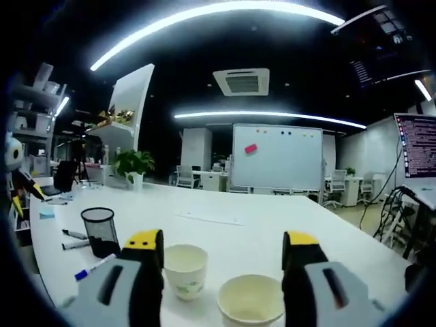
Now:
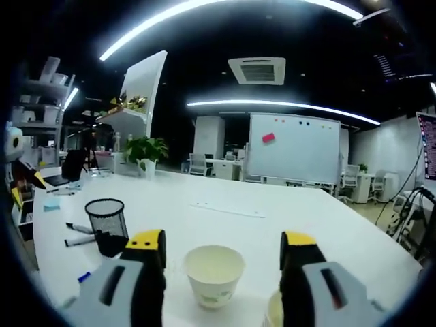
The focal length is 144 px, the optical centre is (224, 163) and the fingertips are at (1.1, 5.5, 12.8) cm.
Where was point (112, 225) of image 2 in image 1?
[104, 231]
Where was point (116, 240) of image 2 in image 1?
[107, 244]
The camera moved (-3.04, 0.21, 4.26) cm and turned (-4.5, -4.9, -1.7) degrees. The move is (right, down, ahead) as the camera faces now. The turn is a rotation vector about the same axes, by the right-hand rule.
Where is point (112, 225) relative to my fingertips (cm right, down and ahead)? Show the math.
Same point in image 1: (104, 231)
Lens distortion: too large to triangulate
Depth ≈ 17.5 cm
Right of the camera ≈ -19.2 cm
Down from the camera ≈ 10.6 cm
Offset = (right, down, depth) - fingertips = (-19.2, 10.6, 17.5) - (1.1, 5.5, 12.8) = (-20.3, 5.1, 4.7) cm
Between the fingers? no
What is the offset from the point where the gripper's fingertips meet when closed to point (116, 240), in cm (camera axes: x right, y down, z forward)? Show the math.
Same point in image 1: (107, 244)
Lens distortion: too large to triangulate
Depth ≈ 17.9 cm
Right of the camera ≈ -19.8 cm
Down from the camera ≈ 14.0 cm
Offset = (right, down, depth) - fingertips = (-19.8, 14.0, 17.9) - (1.1, 5.5, 12.8) = (-20.9, 8.5, 5.1) cm
Between the fingers? no
